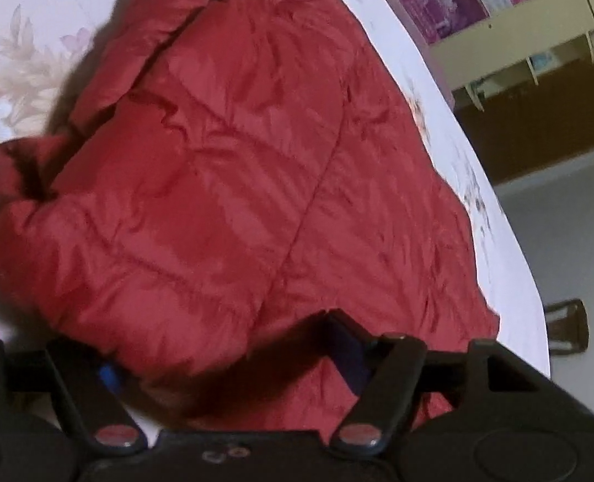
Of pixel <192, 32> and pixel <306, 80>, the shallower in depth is pixel <192, 32>.
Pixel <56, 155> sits eleven centimetres from the camera.
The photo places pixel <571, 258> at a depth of two hundred fifty-one centimetres.
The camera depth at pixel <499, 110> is two hundred eighty-five centimetres.
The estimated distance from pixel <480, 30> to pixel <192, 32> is two hundred sixty centimetres.
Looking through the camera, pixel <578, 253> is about two hundred forty-eight centimetres away.
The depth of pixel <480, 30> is two hundred twelve centimetres.
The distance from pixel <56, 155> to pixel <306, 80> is thirteen centimetres.
